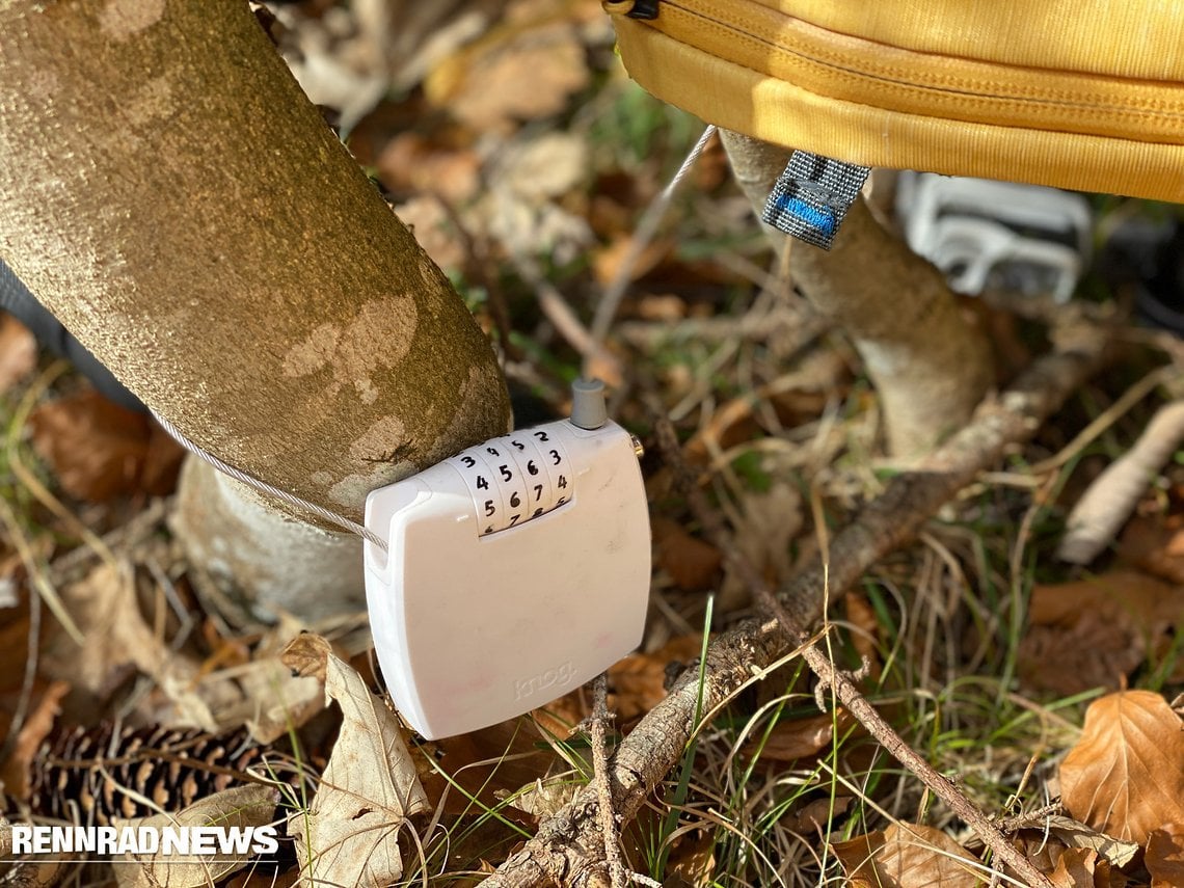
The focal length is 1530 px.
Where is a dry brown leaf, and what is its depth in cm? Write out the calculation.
Position in the image: (512, 76)
Edge pixels: (430, 101), (584, 52)
Size in pixels = √((584 − 430)² + (101 − 52)²) = 162 px
True size ≈ 7.8 cm
Depth = focal length × true size / size in pixels = 1530 × 7.8 / 162 = 73.7 cm
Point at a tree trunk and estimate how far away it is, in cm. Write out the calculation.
Position in the image: (885, 313)
Edge pixels: (726, 130), (967, 420)
Size in pixels = √((967 − 726)² + (420 − 130)²) = 377 px
True size ≈ 12.2 cm
Depth = focal length × true size / size in pixels = 1530 × 12.2 / 377 = 49.5 cm
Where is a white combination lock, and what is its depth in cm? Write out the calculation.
Position in the image: (510, 572)
Edge pixels: (400, 710), (620, 430)
Size in pixels = √((620 − 400)² + (710 − 430)²) = 356 px
True size ≈ 9.1 cm
Depth = focal length × true size / size in pixels = 1530 × 9.1 / 356 = 39.1 cm
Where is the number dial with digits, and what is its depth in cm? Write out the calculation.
Position in the image: (515, 479)
Edge pixels: (469, 493), (568, 461)
Size in pixels = √((568 − 469)² + (493 − 461)²) = 104 px
True size ≈ 2.6 cm
Depth = focal length × true size / size in pixels = 1530 × 2.6 / 104 = 38.2 cm
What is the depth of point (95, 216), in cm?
33.3
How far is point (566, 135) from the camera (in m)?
0.713
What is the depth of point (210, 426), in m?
0.373
